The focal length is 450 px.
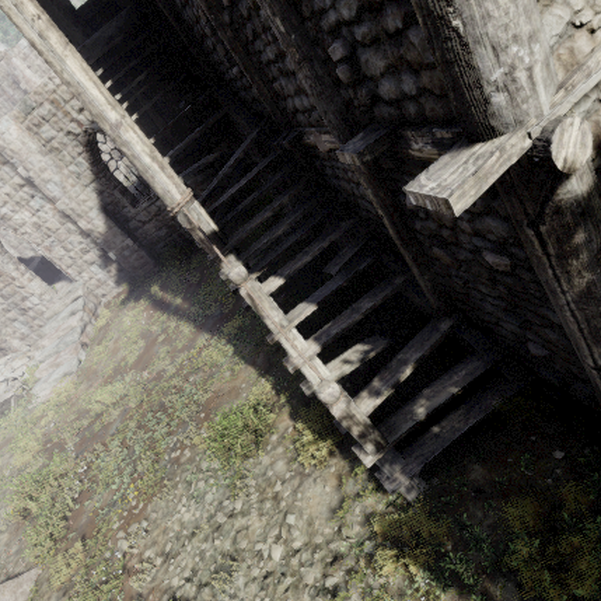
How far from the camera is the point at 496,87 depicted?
2.57 metres

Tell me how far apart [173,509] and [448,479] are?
17.7ft

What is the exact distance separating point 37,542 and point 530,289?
39.0 ft

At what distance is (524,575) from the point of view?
13.2ft

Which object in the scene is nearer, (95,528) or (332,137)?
(332,137)

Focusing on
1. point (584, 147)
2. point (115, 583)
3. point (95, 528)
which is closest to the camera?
point (584, 147)

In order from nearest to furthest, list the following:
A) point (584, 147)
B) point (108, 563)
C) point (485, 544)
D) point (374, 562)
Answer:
point (584, 147), point (485, 544), point (374, 562), point (108, 563)

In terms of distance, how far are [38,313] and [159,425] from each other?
1453cm

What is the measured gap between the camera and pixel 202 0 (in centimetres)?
628

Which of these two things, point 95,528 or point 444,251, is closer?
point 444,251

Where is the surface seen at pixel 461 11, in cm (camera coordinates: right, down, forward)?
(84, -150, 241)

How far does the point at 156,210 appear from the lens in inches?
730

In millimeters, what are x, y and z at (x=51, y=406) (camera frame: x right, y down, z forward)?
(-9442, 4084, 16997)

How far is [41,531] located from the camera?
1011cm

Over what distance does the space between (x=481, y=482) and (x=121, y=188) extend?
56.8 ft

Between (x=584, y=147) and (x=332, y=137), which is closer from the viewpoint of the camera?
(x=584, y=147)

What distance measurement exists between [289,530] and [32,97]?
55.8 ft

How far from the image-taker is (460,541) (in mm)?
4873

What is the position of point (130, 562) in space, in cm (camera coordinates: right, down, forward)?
(-306, 475, 791)

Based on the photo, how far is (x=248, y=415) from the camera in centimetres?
821

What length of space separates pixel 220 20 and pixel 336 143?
261 cm

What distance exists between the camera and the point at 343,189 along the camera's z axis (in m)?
6.84

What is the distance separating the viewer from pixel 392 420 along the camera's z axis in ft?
19.6
